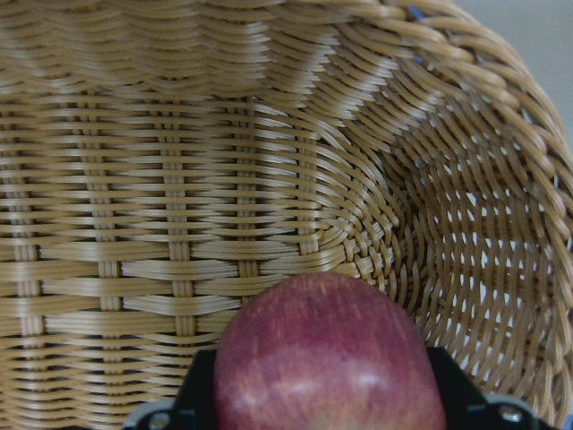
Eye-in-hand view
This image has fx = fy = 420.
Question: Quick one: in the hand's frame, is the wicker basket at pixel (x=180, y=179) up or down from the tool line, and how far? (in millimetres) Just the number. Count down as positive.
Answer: -70

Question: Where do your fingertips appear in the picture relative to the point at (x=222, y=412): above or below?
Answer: above

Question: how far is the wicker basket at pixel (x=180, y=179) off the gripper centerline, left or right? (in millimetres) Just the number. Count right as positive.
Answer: -59

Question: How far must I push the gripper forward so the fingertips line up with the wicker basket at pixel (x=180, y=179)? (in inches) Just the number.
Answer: 1.2

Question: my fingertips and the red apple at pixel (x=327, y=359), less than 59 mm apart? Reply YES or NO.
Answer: YES

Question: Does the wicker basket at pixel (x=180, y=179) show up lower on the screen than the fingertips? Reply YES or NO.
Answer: NO

